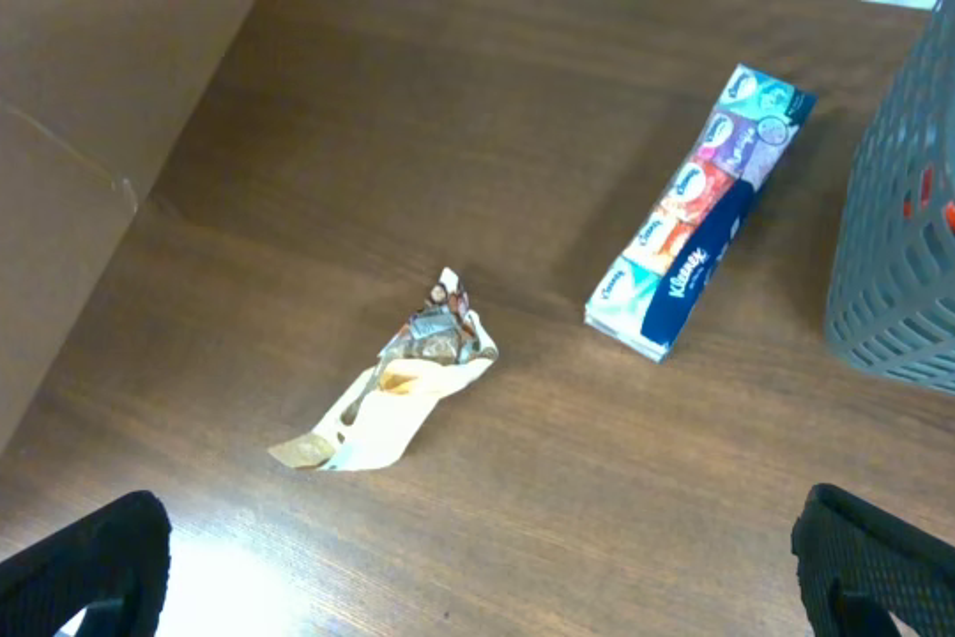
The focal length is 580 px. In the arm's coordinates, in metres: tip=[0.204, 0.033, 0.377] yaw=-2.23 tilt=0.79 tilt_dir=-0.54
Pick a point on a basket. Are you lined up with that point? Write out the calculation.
Basket: pixel (950, 303)
Spot straight below the gripper: (564, 516)
Error right in the picture ≈ 0.200 m
Error up in the picture ≈ 0.102 m
Picture right, in the arm's axes = (cos(yaw), sin(yaw)) = (cos(-2.23), sin(-2.23)) = (-0.612, -0.790)
Picture up, in the arm's axes = (-sin(yaw), cos(yaw)) = (0.790, -0.612)
Move = error right · picture right + error up · picture up = 0.200 · (-0.612, -0.790) + 0.102 · (0.790, -0.612) = (-0.042, -0.220) m
Goal = tip + move = (0.204, 0.033) + (-0.042, -0.220) = (0.162, -0.187) m
Length of the move = √((-0.042)² + (-0.220)²) = 0.224 m
Lined up (within 0.02 m)? 0.224 ≥ 0.02, so no
